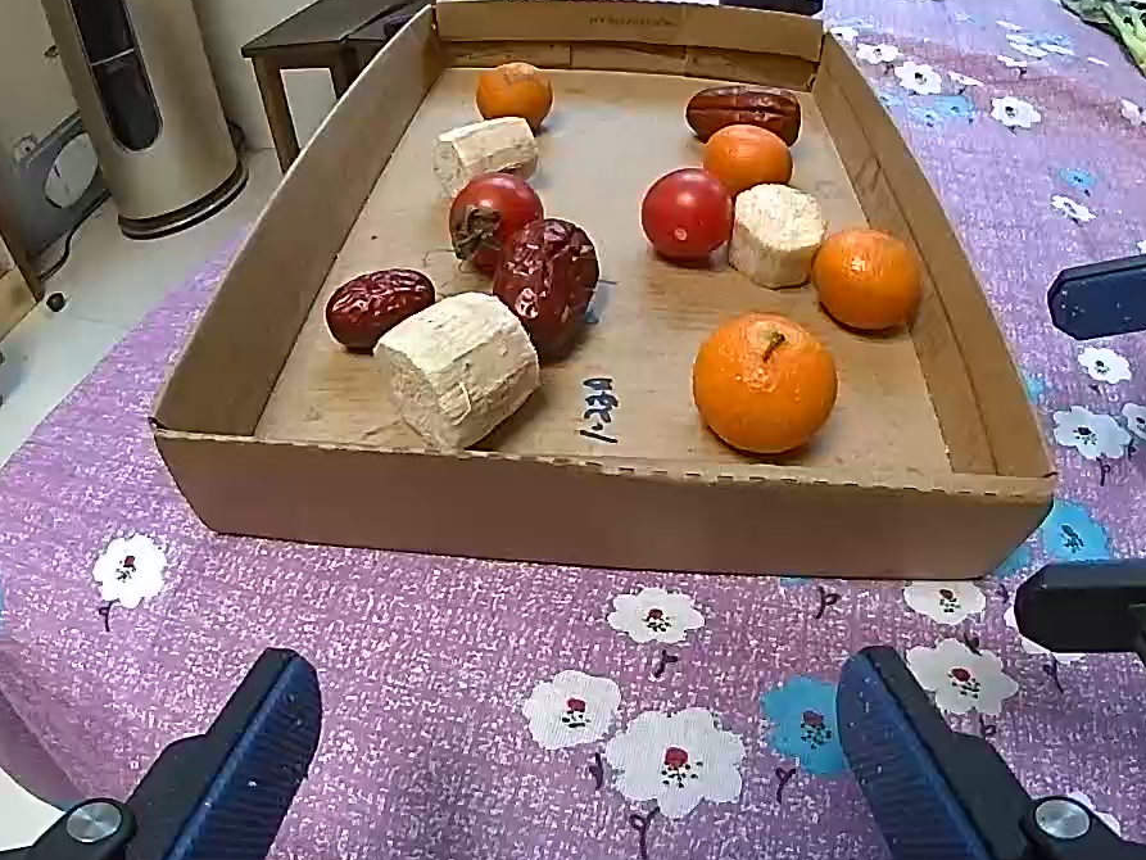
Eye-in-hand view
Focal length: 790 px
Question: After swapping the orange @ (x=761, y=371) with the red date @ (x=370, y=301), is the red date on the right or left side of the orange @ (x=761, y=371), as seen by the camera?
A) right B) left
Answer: A) right

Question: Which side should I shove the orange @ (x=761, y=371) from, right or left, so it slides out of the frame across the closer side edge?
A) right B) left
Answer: B) left

